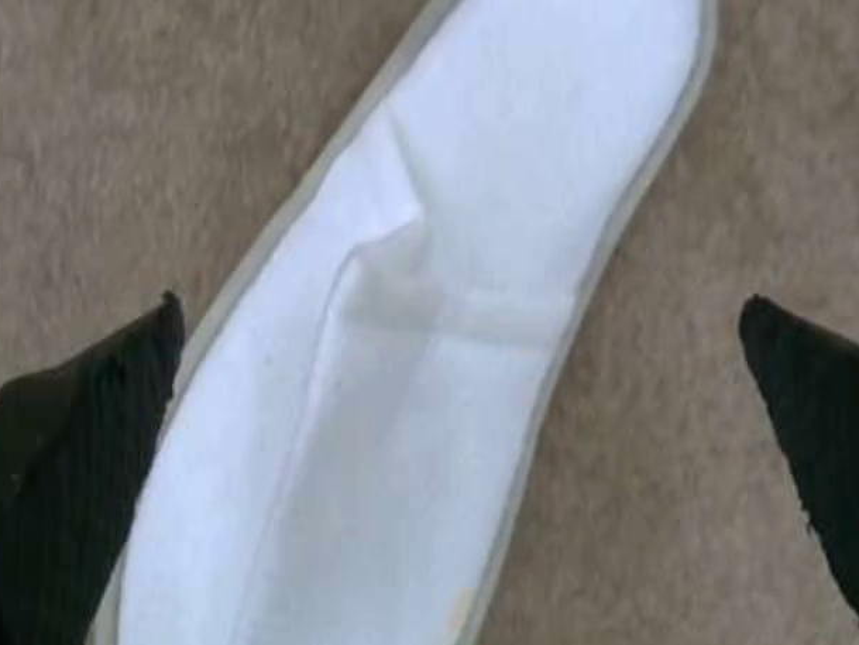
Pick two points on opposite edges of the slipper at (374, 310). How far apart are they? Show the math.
Actual size ≈ 10.8 cm
Edge pixels: (246, 258), (553, 384)
Apparent size = √((553 − 246)² + (384 − 258)²) = 332 px
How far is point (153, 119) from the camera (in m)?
0.224
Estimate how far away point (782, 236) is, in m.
0.265
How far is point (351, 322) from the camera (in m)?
0.203
